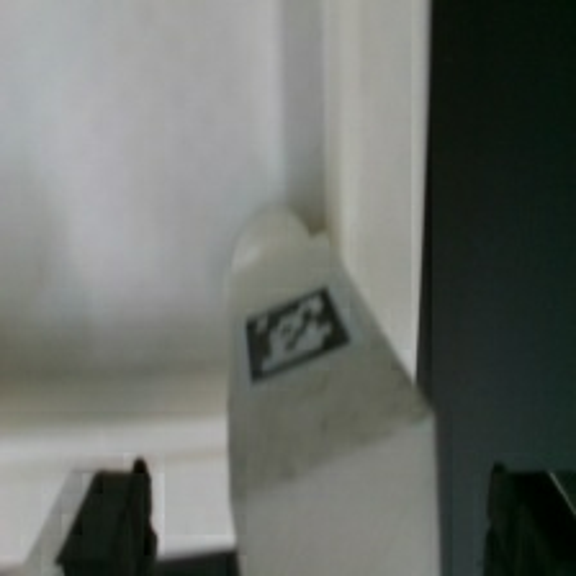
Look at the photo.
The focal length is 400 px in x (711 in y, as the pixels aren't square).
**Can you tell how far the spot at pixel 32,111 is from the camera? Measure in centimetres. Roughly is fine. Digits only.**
13

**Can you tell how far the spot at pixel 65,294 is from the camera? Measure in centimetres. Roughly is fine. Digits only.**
15

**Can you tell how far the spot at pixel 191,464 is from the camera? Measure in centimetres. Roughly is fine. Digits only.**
14

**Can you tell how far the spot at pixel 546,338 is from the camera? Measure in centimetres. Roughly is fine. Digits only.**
18

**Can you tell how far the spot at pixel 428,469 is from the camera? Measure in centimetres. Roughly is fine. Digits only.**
7

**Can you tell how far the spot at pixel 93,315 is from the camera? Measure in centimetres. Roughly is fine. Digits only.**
15

